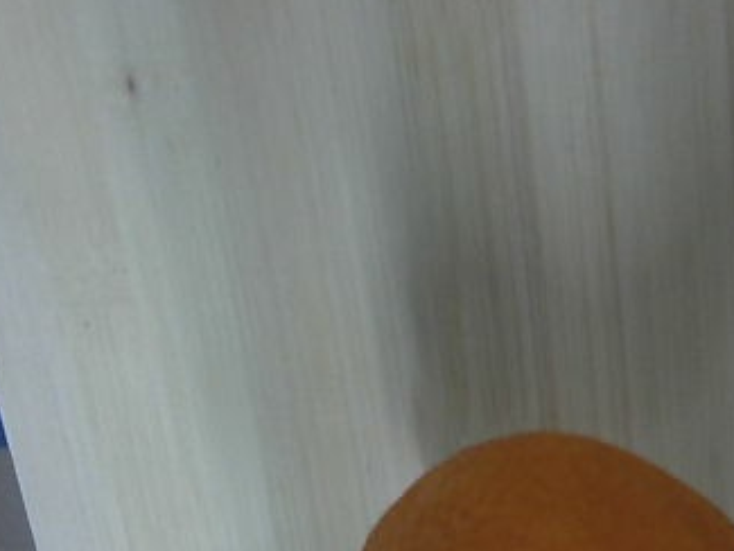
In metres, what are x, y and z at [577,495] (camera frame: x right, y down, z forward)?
(0.029, 0.031, 0.143)

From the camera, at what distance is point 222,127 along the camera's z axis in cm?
20.0

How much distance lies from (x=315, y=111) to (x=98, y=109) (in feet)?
0.14

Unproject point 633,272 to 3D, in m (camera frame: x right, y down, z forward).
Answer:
(0.049, -0.001, 0.190)

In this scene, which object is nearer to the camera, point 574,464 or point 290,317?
point 574,464

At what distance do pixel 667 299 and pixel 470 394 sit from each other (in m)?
0.04

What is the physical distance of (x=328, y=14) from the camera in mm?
191

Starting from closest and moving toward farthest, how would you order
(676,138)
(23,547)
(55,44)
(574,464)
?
1. (574,464)
2. (676,138)
3. (55,44)
4. (23,547)

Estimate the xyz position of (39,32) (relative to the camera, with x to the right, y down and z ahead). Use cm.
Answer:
(-6.0, -4.5, 20.4)

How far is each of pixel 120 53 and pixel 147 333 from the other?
5.4 cm

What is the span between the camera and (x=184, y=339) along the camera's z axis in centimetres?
21.2

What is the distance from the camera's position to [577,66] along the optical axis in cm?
18.4

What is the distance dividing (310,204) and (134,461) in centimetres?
6.8

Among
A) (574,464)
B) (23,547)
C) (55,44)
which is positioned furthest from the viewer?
(23,547)

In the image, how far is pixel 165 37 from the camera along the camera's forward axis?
0.20 meters

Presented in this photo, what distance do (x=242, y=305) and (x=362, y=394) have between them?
0.03m

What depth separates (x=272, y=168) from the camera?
0.657 feet

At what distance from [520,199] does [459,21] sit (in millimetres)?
33

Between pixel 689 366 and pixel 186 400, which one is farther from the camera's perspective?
pixel 186 400

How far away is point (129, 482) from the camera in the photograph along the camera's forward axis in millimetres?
223

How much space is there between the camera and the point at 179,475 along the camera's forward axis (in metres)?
0.22

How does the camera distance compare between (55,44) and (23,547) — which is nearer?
(55,44)

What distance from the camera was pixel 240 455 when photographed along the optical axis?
0.22m
